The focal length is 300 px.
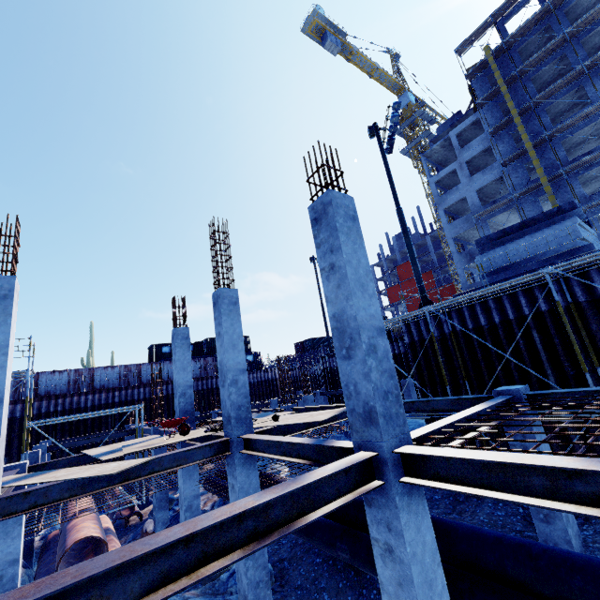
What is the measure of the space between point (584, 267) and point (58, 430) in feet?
111

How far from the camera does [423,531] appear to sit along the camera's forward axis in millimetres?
3969

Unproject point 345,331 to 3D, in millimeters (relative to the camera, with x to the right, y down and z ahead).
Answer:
(710, 490, 4684)

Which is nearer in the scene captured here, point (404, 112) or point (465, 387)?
point (465, 387)

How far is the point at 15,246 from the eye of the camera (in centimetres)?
657

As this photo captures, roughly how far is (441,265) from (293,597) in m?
61.4

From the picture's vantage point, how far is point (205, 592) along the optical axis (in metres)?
8.87

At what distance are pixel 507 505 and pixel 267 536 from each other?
30.7 ft

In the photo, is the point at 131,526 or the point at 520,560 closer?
the point at 520,560

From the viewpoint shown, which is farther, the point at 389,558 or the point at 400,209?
the point at 400,209

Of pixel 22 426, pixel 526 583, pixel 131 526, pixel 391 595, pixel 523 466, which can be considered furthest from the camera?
pixel 22 426

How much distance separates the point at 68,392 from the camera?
2711 centimetres

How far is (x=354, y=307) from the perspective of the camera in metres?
4.55

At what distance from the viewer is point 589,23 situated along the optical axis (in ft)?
88.6

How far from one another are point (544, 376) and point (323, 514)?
10.7 meters

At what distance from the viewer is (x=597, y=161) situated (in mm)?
26609

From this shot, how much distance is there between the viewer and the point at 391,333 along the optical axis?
97.9ft

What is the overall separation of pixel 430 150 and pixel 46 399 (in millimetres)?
49438

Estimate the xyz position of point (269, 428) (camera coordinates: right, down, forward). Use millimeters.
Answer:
(-888, 3756, 8742)

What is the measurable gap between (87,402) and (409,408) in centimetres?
2759

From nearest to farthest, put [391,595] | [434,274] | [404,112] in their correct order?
[391,595], [404,112], [434,274]

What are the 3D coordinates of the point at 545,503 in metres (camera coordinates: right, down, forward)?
(2.29, 1.90, 2.80)

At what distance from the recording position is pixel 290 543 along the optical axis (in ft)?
33.8
